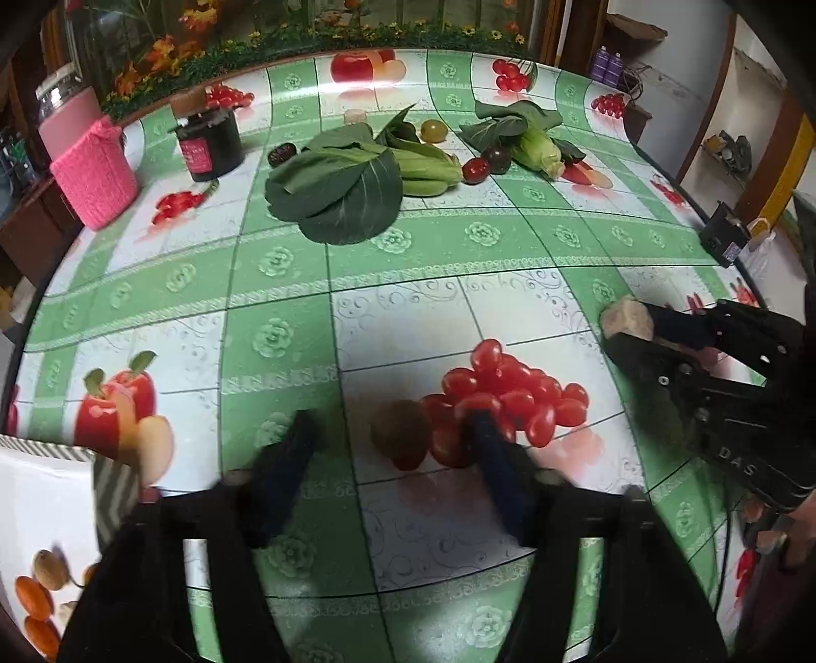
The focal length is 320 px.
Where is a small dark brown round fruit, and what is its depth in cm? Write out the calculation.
Position in the image: (401, 424)
Edges: (370, 433), (431, 424)
Size in the image = sqrt((431 - 370)**2 + (433 - 424)**2) = 62 px
Real size ~ 2.5 cm
Distance = focal length * real size / size in the image = 320 * 2.5 / 62 = 12.9 cm
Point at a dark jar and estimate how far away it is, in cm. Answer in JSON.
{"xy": [208, 136], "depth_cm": 19.5}
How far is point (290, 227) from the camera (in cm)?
18.8
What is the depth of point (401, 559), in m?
0.098
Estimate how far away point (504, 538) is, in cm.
10.1
